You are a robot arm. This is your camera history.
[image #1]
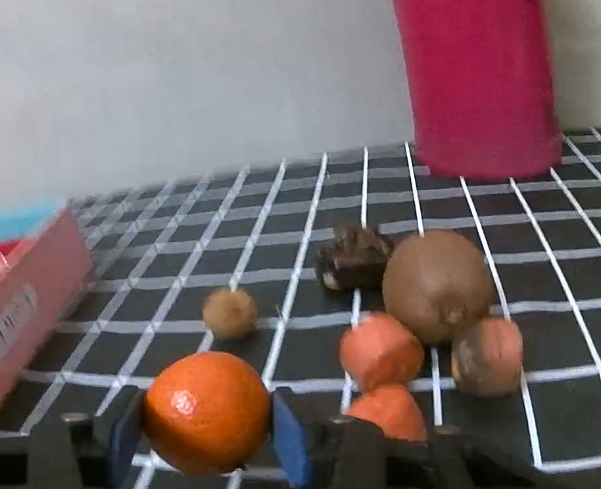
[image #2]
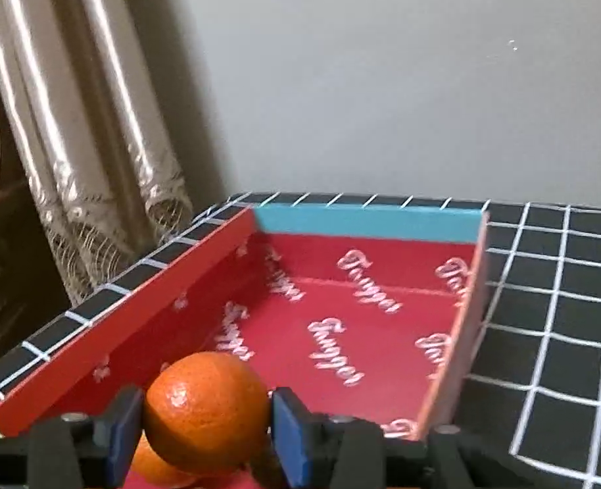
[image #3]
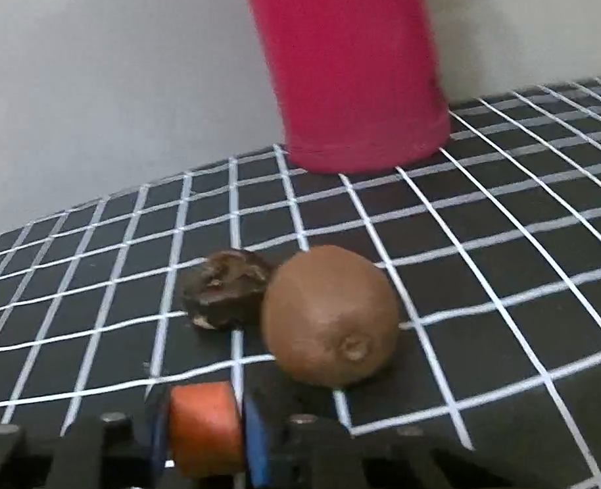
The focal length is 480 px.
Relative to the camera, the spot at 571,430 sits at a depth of 6 in.
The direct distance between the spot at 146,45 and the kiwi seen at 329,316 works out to 13 in.
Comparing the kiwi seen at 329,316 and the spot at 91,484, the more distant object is the kiwi seen at 329,316.
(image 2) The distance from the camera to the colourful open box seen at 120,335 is 10 in.
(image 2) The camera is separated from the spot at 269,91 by 22 in.
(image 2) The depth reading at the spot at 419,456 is 4 in.
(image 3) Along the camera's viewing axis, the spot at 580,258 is 9 in out.
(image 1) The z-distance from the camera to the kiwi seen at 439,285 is 8 in.
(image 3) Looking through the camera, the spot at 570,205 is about 10 in away.
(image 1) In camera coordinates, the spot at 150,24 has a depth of 18 in.
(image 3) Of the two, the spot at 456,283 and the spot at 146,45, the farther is the spot at 146,45.
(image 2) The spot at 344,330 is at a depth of 12 in.
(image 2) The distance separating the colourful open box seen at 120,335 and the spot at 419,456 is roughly 8 in.
